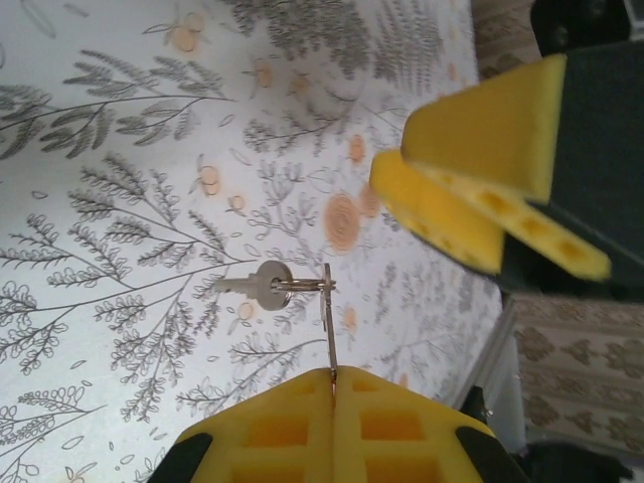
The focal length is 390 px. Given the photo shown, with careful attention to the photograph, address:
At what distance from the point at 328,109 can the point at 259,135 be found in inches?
2.62

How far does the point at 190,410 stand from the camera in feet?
0.572

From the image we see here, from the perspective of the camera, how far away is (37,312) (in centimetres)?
12.9

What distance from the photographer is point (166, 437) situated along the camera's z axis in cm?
16.5

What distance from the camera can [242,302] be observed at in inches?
7.77

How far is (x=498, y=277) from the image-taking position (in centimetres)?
15.3

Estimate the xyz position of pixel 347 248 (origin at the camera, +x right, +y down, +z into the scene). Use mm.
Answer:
(15, 4, 270)

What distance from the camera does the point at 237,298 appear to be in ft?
0.642

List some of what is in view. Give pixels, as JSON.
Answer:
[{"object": "small silver key", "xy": [257, 287]}, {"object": "thin key ring", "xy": [329, 327]}]

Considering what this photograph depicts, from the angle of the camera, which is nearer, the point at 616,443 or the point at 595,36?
the point at 595,36

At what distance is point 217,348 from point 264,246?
0.057m

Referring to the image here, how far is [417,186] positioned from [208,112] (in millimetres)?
103

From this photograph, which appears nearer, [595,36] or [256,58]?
[595,36]

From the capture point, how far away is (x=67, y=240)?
136 millimetres

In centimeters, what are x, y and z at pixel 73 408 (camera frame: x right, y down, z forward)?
(-8.9, 5.9, 13.8)

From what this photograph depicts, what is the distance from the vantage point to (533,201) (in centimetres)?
8.8

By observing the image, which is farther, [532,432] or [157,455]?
[532,432]

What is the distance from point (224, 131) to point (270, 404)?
0.149 meters
